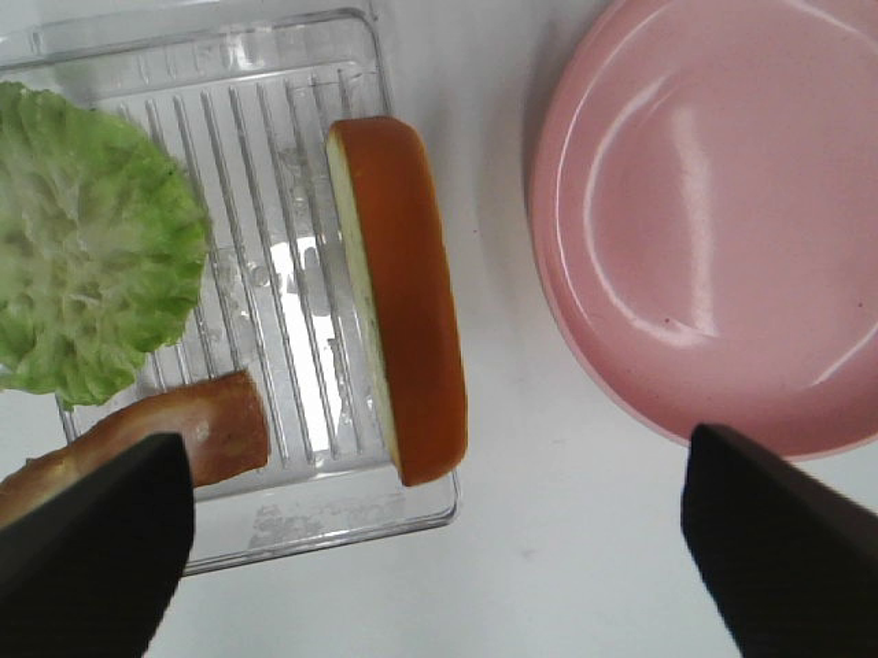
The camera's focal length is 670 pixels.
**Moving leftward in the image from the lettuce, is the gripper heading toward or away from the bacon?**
away from

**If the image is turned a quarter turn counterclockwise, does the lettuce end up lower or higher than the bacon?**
lower

